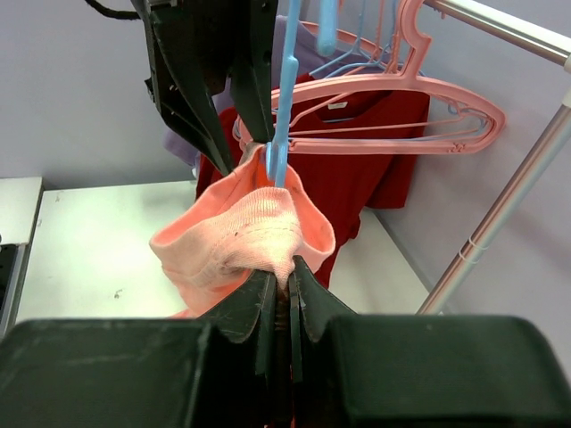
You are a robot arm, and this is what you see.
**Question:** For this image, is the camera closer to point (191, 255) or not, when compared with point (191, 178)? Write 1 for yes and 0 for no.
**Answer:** 1

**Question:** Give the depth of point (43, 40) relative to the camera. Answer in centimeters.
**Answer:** 57.0

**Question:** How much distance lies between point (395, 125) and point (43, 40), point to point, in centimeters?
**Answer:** 60.2

